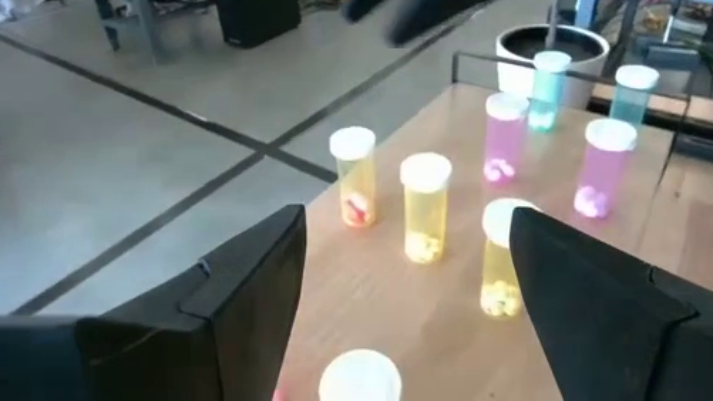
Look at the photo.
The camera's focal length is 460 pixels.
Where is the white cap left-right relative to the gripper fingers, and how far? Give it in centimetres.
1.5 cm to the left.
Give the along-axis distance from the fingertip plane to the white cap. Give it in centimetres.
Around 1.9 cm.
